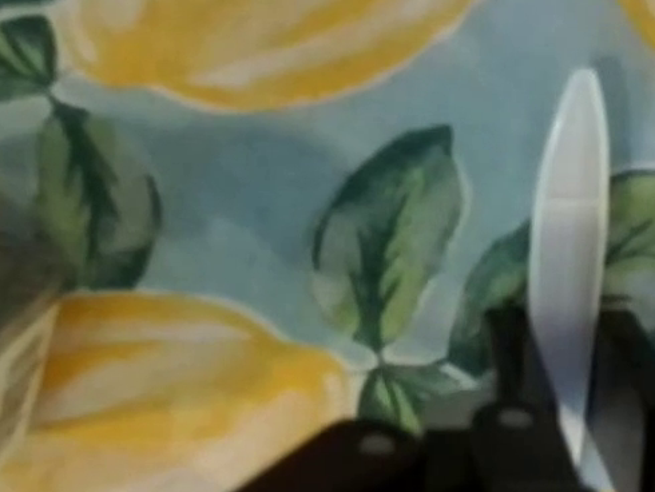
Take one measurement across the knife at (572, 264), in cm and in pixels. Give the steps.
True size ≈ 1.2 cm
Opposite edges: (528, 260), (602, 267)
Size in pixels = sqrt((602 - 528)^2 + (267 - 260)^2) = 74 px
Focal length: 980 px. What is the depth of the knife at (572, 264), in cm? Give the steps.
Depth = focal length * true size / size in pixels = 980 * 1.2 / 74 = 15.9 cm
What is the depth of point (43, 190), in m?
0.169
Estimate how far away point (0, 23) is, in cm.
16.0
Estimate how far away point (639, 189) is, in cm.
16.2
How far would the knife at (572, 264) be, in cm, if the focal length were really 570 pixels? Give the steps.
Depth = focal length * true size / size in pixels = 570 * 1.2 / 74 = 9.2 cm
